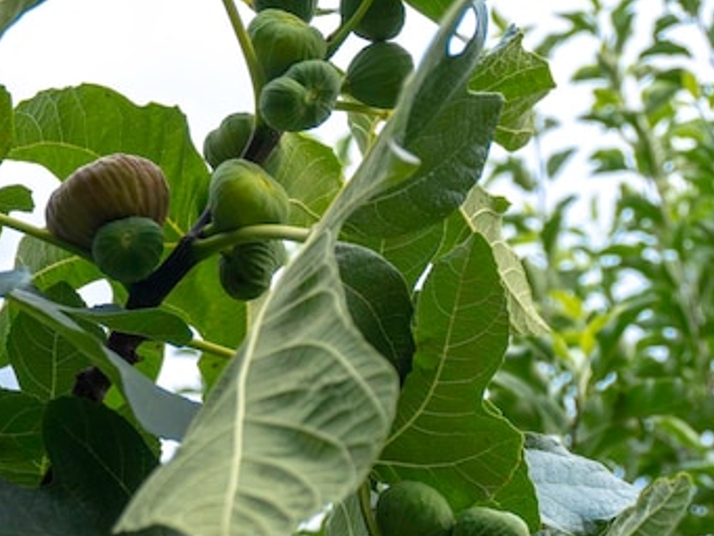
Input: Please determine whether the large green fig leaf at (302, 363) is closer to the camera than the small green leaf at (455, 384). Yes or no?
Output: Yes
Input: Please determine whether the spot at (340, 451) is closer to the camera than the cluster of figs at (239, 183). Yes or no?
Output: Yes
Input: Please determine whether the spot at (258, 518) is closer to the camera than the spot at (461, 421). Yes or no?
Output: Yes
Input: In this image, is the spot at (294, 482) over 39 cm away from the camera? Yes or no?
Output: Yes
